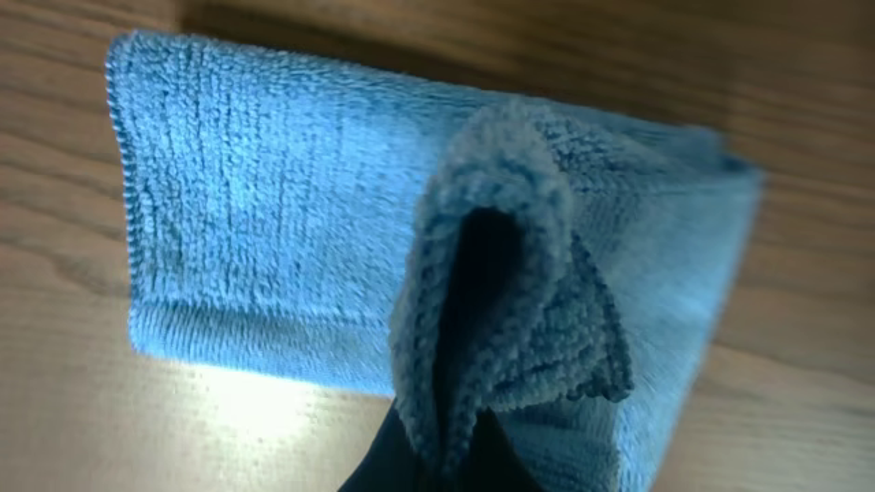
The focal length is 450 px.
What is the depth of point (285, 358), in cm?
15.1
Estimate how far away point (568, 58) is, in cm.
13.6
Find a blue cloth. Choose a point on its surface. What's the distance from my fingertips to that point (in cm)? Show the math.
Where the fingertips would meet: pixel (432, 406), depth ≈ 9.5 cm
Blue cloth: pixel (317, 166), depth ≈ 13.1 cm
Ahead = object depth − fingertip depth = 13.1 − 9.5 = 3.6 cm
Right of the fingertips ≈ -3.4 cm
Down from the fingertips ≈ -5.8 cm
Straight-line distance = √(ahead² + right² + down²) = √(3.6² + (-3.4)² + (-5.8)²) = 7.6 cm
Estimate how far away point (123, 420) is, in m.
0.166
